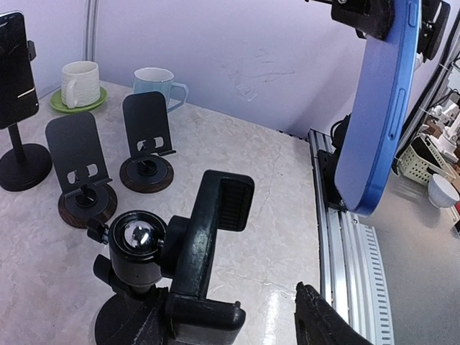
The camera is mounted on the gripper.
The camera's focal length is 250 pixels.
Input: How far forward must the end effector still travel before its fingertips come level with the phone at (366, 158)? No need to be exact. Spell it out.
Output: two centimetres
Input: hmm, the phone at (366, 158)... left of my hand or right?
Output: right
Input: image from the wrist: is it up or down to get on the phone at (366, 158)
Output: up
